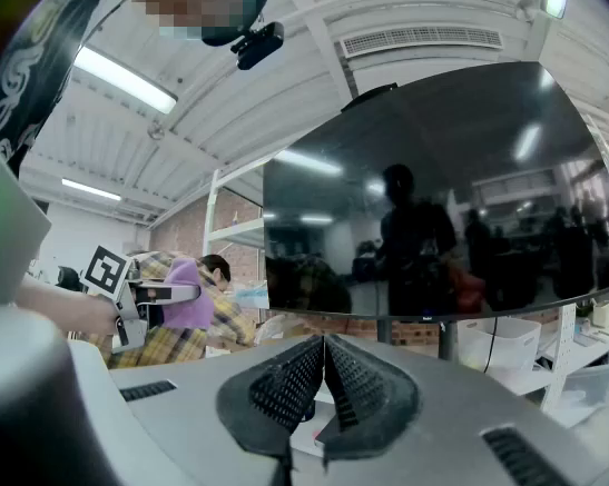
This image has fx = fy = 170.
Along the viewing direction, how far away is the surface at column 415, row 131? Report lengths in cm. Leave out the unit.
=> 34.7
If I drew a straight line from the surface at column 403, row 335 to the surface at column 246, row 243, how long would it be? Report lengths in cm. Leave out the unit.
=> 134.9
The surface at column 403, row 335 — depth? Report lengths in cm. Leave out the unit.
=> 97.8
